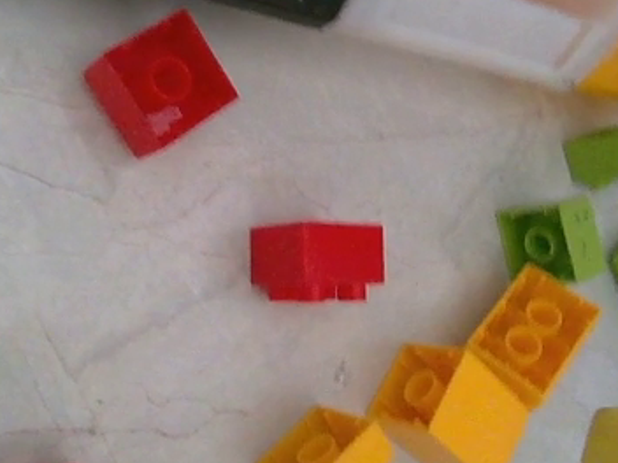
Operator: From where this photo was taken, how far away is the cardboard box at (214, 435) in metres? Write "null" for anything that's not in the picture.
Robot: null
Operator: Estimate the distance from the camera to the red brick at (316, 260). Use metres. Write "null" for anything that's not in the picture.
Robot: 0.209 metres.
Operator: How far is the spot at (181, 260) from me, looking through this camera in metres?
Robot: 0.217 metres.
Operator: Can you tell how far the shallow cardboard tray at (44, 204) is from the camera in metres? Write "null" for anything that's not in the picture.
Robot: null
